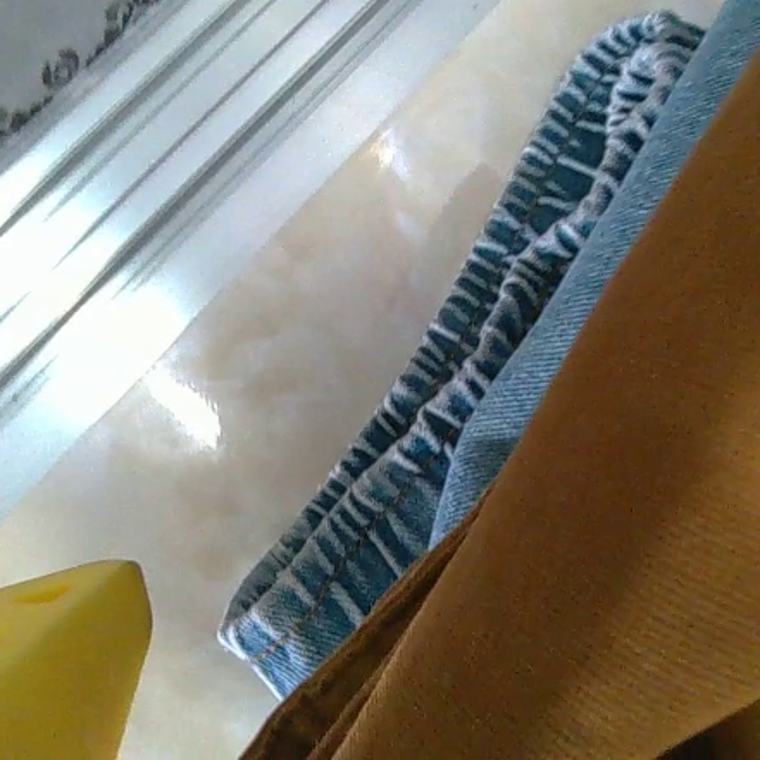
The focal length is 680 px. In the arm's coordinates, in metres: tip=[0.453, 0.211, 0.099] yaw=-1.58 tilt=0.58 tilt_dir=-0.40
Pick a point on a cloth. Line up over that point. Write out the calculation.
Cloth: at (364, 528)
Spot straight below the gripper: (356, 530)
Error right in the image ~ 0.002 m
Error up in the image ~ 0.001 m
Image right, in the arm's axes = (cos(yaw), sin(yaw)) = (cos(-1.58), sin(-1.58)) = (-0.009, -1.000)
Image up, in the arm's axes = (-sin(yaw), cos(yaw)) = (1.000, -0.009)
Move = error right * image right + error up * image up = 0.002 * (-0.009, -1.000) + 0.001 * (1.000, -0.009) = (0.001, -0.002) m
New position = tip + move = (0.453, 0.211) + (0.001, -0.002) = (0.454, 0.209) m
Length of the move = sqrt(0.001**2 + (-0.002)**2) = 0.002 m
Lined up before the move (within 0.02 m)? 0.002 < 0.02, so yes
